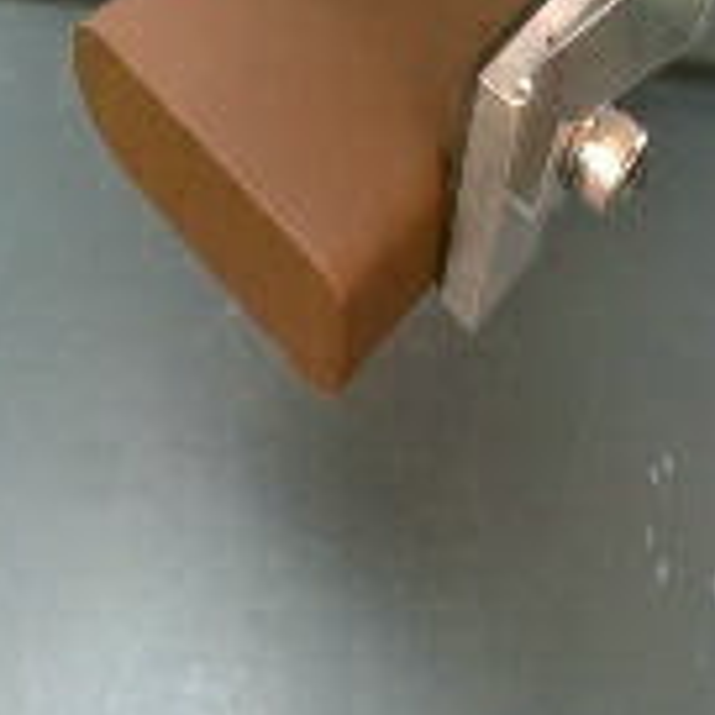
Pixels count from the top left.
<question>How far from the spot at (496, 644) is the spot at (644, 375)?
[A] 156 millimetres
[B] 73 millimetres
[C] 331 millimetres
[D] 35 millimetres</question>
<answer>B</answer>
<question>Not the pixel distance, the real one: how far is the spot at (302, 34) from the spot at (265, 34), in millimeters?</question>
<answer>6 millimetres</answer>
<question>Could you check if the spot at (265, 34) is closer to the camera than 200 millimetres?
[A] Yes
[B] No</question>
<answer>A</answer>
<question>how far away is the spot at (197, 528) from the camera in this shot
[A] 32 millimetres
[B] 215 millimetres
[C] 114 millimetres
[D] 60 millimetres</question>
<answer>B</answer>
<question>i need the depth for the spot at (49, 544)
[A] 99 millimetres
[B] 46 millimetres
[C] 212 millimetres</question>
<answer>C</answer>
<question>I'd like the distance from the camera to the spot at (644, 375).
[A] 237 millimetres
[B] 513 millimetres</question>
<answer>A</answer>
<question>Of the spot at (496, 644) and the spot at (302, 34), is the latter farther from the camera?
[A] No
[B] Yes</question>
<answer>A</answer>
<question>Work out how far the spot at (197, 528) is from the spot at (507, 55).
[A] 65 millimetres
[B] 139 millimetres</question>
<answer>B</answer>
